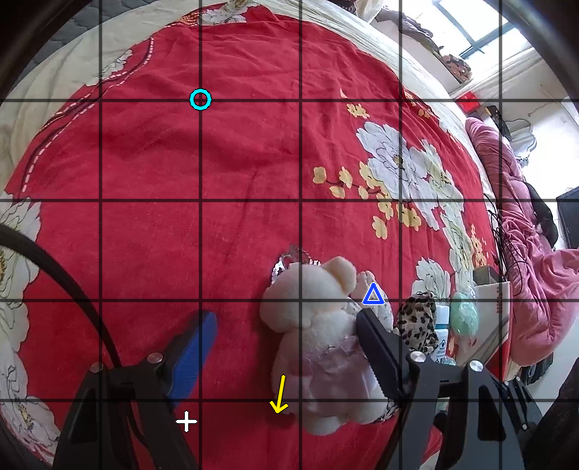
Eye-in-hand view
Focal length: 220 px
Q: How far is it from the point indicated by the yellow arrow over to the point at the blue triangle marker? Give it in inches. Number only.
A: 3.9
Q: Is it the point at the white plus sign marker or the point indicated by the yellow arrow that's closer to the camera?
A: point at the white plus sign marker
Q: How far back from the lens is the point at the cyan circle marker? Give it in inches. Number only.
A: 5.8
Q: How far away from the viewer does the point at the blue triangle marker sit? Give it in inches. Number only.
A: 5.2
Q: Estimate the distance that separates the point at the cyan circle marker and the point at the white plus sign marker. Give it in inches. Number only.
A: 9.4
